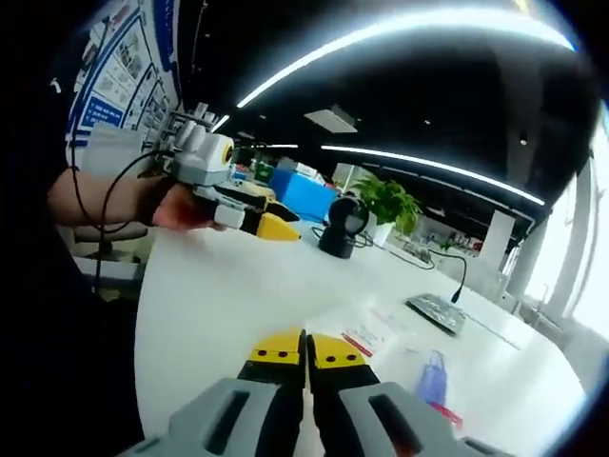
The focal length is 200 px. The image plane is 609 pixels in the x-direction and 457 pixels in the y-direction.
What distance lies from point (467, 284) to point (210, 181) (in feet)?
3.960

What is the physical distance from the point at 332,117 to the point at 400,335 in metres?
4.219

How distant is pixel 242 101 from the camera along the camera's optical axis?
4.075 m

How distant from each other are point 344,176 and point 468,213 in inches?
141.74

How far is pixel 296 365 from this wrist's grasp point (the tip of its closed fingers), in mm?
57

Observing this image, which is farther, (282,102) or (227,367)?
(282,102)

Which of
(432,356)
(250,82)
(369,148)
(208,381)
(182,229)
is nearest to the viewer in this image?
(208,381)

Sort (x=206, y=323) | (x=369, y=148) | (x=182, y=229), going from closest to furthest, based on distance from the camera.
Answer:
(x=206, y=323), (x=182, y=229), (x=369, y=148)

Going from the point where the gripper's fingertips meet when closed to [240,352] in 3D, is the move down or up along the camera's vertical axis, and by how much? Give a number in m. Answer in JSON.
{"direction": "down", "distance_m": 0.023}

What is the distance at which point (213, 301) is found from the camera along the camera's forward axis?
15.0 centimetres

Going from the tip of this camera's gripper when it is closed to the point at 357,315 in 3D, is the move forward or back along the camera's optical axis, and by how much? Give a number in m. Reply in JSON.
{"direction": "forward", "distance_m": 0.095}

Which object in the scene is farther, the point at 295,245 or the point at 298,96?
the point at 298,96

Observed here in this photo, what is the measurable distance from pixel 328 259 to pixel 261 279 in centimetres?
20.0

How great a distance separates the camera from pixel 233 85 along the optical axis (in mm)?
3436

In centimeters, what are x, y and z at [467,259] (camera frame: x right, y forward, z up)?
(87.0, 91.8, -13.9)

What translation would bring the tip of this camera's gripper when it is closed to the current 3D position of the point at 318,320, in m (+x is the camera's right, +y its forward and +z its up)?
(-0.009, 0.060, -0.029)

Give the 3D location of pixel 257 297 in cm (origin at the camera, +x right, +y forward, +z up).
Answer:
(-5.8, 18.5, -6.1)

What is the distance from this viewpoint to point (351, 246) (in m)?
0.452

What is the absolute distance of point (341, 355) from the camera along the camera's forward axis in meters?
0.081

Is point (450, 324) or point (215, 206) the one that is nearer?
point (215, 206)

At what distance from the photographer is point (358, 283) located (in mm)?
334

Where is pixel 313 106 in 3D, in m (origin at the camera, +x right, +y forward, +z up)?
(-0.061, 3.650, 2.736)

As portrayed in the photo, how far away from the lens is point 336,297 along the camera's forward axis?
0.832 feet

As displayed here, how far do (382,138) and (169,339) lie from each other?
4.623m

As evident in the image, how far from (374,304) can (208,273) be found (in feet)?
0.728

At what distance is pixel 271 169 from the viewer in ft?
2.630

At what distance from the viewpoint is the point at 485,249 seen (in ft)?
11.867
